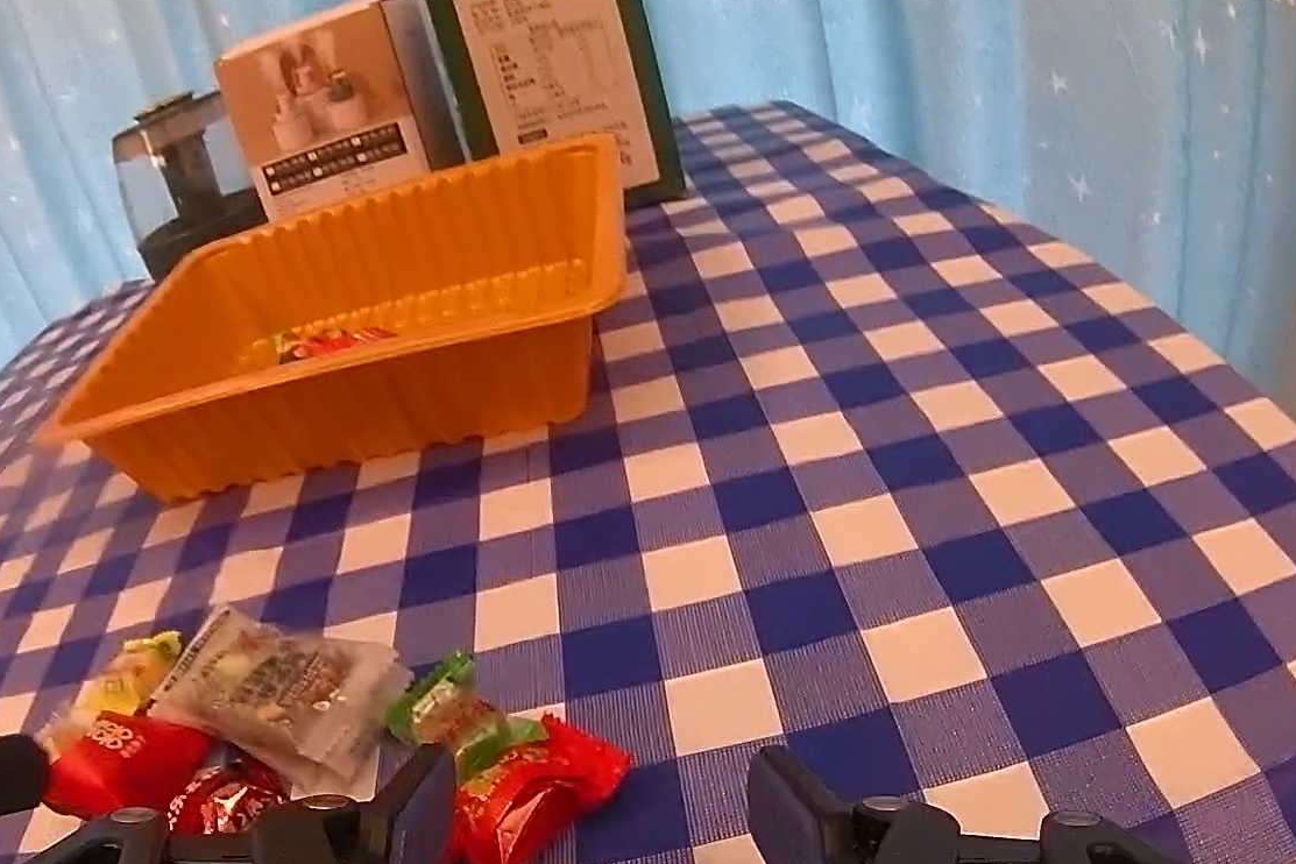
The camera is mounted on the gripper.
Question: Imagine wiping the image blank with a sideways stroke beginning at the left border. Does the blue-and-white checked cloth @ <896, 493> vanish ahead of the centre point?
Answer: no

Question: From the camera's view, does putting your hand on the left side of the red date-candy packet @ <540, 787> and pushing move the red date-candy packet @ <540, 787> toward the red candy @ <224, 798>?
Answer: no

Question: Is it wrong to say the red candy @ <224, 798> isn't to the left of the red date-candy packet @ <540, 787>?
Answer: yes

